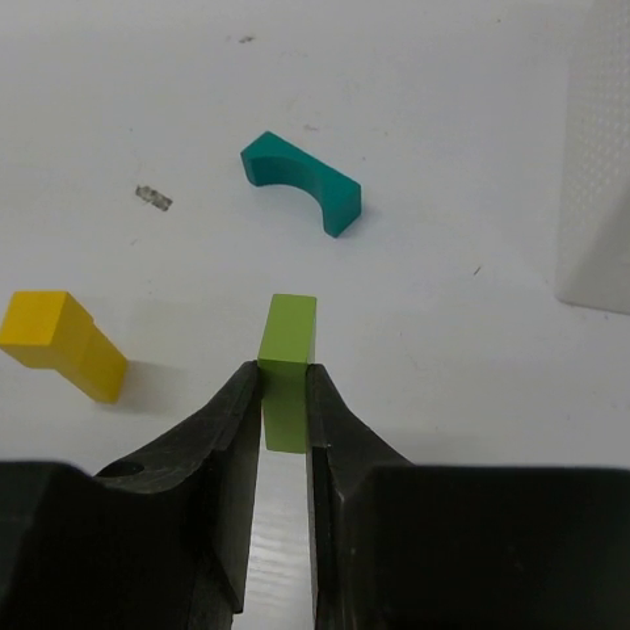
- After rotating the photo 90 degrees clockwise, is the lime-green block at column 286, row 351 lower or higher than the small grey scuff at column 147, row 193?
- Lower.
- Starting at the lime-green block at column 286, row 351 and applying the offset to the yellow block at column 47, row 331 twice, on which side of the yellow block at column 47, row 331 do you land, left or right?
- Left.
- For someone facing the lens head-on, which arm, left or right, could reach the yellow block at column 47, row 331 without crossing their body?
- Right.
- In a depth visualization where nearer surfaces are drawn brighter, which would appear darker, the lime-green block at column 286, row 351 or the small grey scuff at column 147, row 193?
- The small grey scuff.
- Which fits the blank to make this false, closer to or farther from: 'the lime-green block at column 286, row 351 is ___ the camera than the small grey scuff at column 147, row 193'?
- Farther from.
